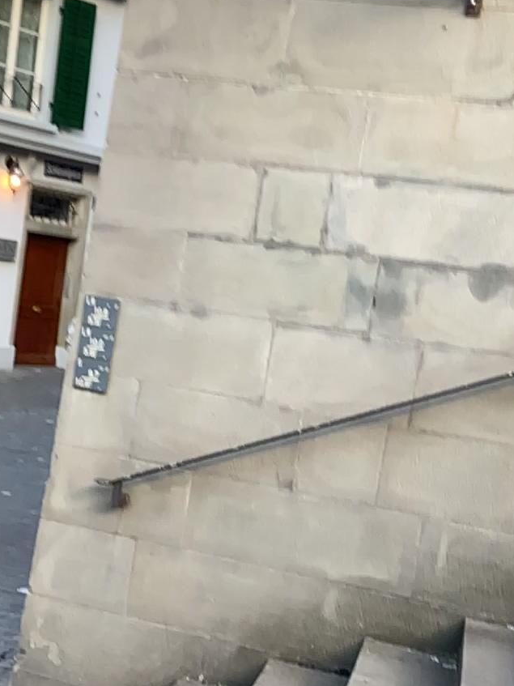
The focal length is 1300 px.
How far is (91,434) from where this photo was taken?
4871 mm

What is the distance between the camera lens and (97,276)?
4895 millimetres

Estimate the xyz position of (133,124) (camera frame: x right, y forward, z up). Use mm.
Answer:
(-455, 4861, 806)

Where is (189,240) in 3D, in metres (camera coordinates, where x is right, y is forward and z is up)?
(-0.25, 4.76, 0.37)

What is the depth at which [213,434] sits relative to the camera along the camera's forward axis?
15.4 ft

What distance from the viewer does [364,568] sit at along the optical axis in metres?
4.50

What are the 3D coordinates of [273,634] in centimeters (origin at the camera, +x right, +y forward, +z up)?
(6, 460, -104)

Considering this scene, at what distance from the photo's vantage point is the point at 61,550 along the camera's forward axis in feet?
16.1

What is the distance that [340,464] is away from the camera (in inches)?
179

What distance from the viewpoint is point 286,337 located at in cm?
461

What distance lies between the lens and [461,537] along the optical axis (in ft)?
14.4

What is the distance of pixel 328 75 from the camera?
15.1ft
